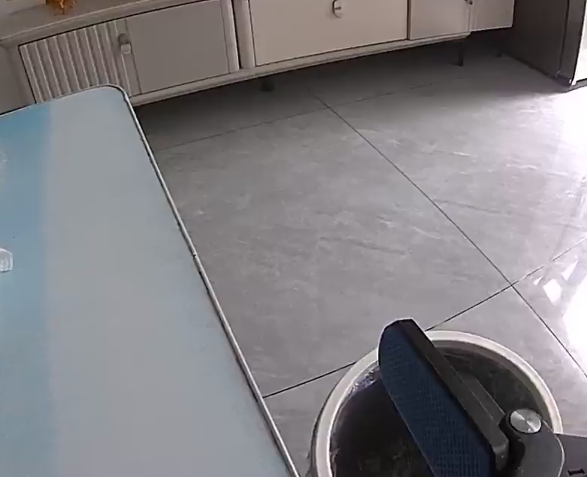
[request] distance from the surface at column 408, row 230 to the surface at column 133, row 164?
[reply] approximately 73.8 cm
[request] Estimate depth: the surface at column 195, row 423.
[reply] approximately 20.1 cm
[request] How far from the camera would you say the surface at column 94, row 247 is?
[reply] approximately 28.5 cm
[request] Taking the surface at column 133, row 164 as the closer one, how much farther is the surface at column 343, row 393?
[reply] approximately 6.8 cm
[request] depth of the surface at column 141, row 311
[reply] approximately 24.8 cm
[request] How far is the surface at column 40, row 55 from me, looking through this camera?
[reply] approximately 97.6 cm
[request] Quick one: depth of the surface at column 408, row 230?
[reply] approximately 98.5 cm
